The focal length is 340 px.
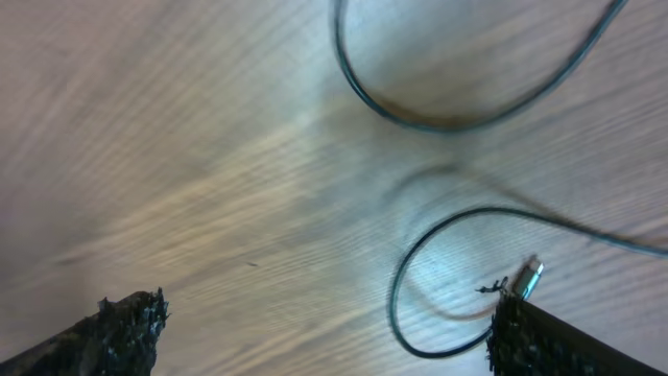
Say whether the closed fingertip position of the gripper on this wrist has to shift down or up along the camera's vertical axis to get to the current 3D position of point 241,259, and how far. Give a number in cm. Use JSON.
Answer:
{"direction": "down", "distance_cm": 2.8}

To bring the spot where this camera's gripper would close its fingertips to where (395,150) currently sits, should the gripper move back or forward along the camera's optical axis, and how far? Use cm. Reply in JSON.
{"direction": "forward", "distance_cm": 13.9}

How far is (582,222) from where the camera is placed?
230 millimetres

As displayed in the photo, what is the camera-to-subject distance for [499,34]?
198 millimetres

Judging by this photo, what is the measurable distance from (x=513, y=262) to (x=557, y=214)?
0.153 feet

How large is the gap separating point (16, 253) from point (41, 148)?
134 millimetres

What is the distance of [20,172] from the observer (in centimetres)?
30.0

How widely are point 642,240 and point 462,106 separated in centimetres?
15.5

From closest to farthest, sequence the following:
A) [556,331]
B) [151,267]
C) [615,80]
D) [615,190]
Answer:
[556,331] < [615,80] < [615,190] < [151,267]

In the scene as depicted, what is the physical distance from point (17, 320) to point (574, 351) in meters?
0.524

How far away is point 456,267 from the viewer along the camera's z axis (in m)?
0.260

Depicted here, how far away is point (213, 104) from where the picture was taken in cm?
24.4

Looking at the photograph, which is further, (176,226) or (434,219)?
(176,226)

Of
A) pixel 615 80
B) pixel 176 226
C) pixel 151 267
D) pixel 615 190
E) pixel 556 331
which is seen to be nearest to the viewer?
pixel 556 331

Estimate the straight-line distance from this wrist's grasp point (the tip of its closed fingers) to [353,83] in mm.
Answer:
163

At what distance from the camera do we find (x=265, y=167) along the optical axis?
256 mm

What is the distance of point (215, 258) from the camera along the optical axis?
0.975 ft

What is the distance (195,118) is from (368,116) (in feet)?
0.420

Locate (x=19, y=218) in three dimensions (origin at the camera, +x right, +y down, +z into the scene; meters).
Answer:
(-0.299, 0.031, 0.321)

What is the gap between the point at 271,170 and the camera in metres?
0.256

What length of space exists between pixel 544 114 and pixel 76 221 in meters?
0.389

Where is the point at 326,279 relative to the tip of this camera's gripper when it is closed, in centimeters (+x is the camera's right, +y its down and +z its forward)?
(-0.4, 4.3, 19.0)

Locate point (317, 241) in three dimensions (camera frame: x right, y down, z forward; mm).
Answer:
(-11, 44, 272)

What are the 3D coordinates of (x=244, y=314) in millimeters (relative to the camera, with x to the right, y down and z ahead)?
(-81, 120, 317)

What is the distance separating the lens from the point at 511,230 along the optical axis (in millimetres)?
241

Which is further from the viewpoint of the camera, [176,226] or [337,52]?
[176,226]
